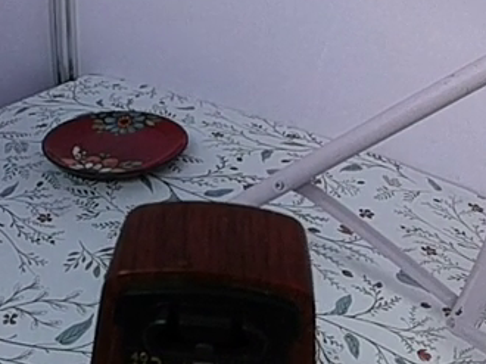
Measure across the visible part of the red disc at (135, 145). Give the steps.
Physical size ≈ 15.6 cm
Opposite edges: (43, 145), (186, 145)
Size in the image = 186 - 43 = 143 px
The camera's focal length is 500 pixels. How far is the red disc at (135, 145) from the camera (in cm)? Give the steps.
Distance from the camera = focal length * physical size / size in the image = 500 * 15.6 / 143 = 54.5 cm
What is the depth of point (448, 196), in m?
0.513
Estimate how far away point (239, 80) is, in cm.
63.6
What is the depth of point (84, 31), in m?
0.735
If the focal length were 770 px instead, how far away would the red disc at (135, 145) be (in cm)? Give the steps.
Distance from the camera = focal length * physical size / size in the image = 770 * 15.6 / 143 = 84.0 cm
